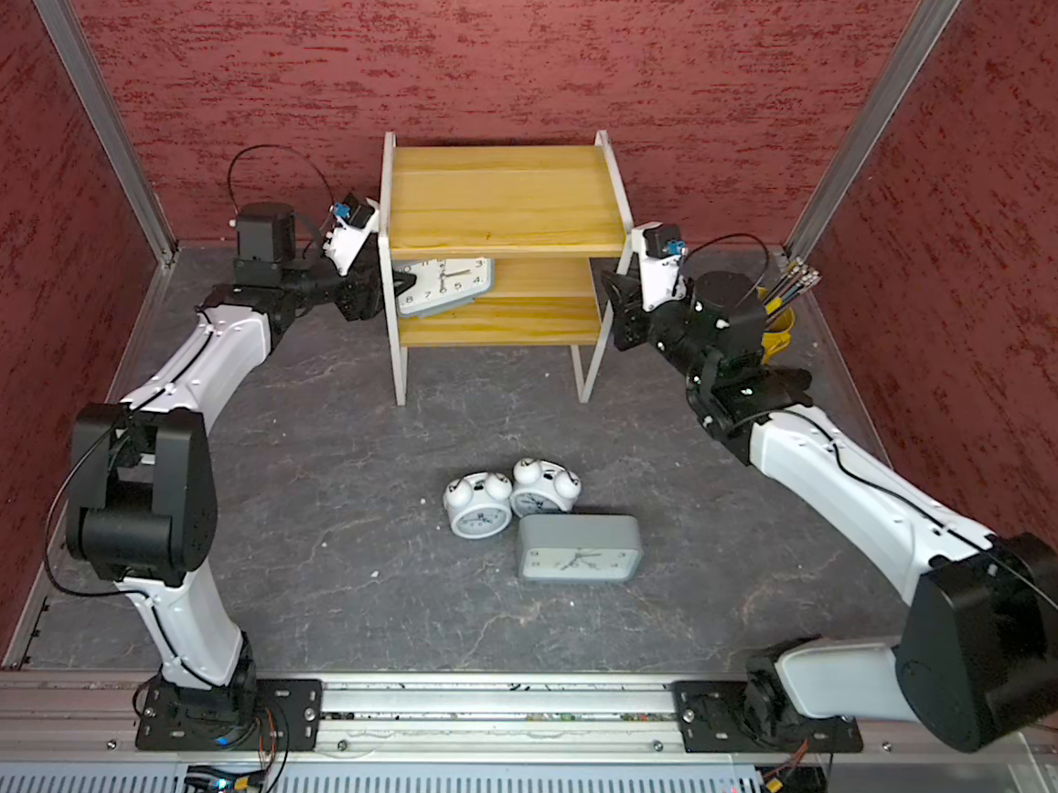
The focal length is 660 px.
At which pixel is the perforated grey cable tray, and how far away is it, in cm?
(729, 785), 72.0 cm
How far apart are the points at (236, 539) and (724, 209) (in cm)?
97.9
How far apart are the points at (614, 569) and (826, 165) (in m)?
0.77
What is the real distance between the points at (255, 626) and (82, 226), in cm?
63.5
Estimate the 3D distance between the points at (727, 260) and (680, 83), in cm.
37.1
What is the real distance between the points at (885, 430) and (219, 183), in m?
1.17
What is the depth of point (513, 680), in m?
0.79
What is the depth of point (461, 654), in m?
0.80
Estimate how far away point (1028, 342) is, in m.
0.78
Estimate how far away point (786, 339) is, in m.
0.99
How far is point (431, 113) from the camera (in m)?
1.05
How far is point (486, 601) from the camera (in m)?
0.84
